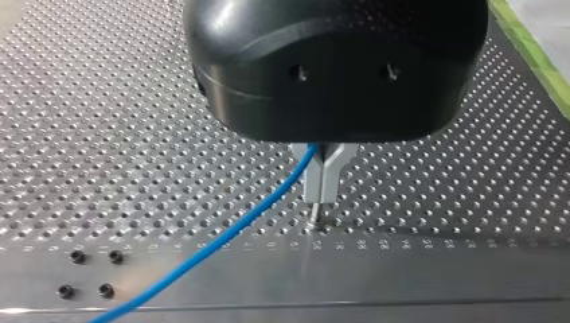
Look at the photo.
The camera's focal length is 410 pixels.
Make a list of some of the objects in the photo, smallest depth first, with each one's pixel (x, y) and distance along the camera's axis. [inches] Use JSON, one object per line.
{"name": "black screw", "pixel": [66, 291], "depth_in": 12.2}
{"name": "black screw", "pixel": [105, 290], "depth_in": 12.4}
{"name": "black screw", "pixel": [77, 256], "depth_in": 13.1}
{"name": "black screw", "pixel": [114, 256], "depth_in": 13.3}
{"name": "green tape", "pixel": [542, 59], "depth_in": 24.0}

